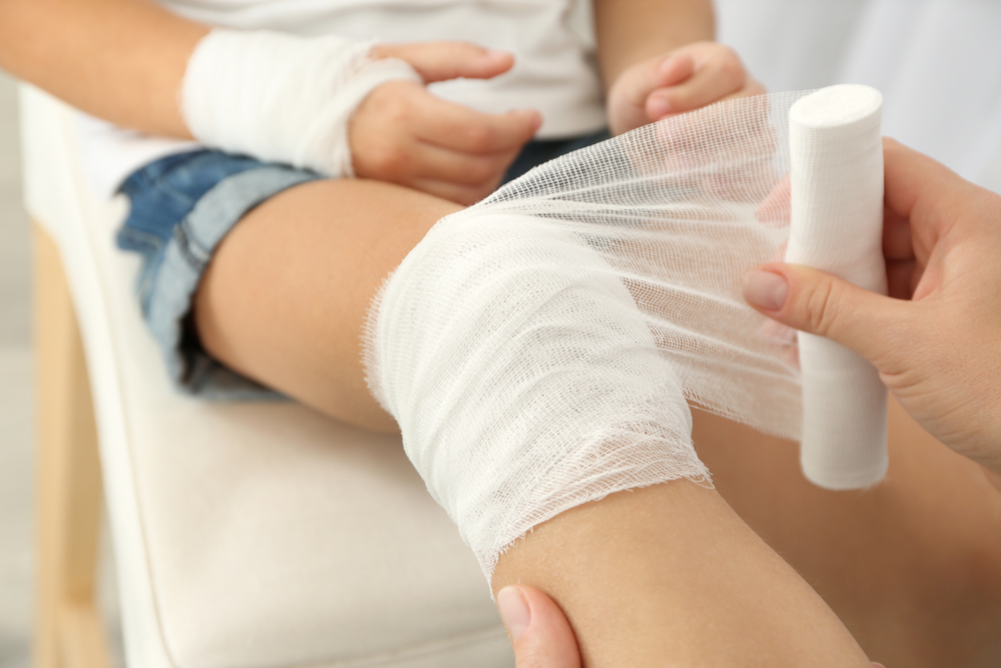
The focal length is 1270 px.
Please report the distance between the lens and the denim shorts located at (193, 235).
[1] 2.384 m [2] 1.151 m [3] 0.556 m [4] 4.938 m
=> 3
